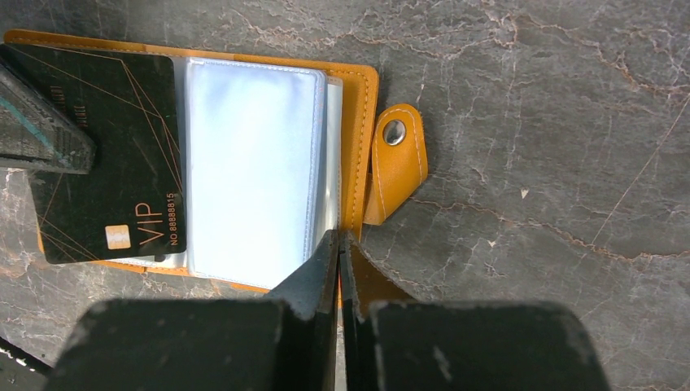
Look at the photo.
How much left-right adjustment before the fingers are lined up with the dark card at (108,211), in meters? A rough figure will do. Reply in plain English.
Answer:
Around 0.09 m to the left.
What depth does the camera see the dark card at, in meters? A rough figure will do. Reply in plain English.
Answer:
Maybe 0.14 m.
